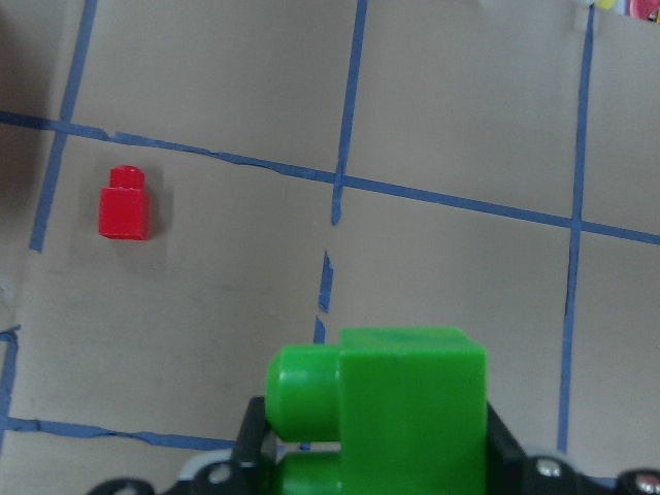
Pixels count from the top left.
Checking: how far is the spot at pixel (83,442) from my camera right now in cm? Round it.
37 centimeters
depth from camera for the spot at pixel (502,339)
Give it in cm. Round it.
44 centimeters
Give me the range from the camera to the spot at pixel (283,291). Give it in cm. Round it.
41 centimeters
